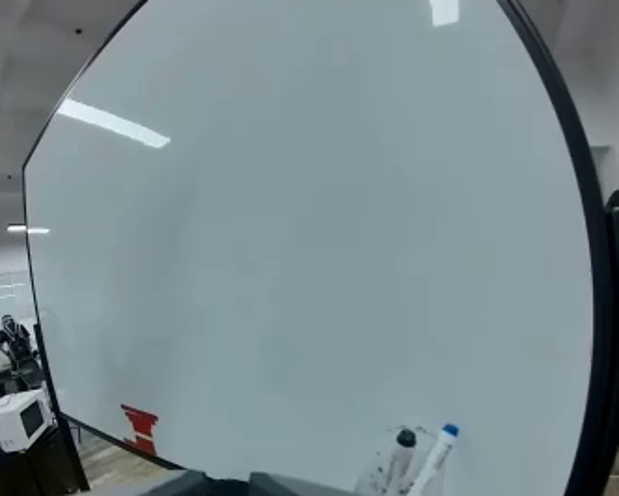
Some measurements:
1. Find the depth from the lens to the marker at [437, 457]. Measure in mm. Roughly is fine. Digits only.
215
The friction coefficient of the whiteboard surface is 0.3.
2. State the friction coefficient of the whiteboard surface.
The friction coefficient of the whiteboard surface is 0.3.
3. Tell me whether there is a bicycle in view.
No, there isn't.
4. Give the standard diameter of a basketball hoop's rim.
About 45.7 cm (18 inches).
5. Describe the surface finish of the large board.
It is smooth and glossy, with bright reflections of lights on it.
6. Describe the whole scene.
A large whiteboard with a dark frame fills most of the view, with two capped markers near the bottom and a red shape at the lower left. Beyond its left edge, part of a room is visible with a white boxy object and some dark equipment.
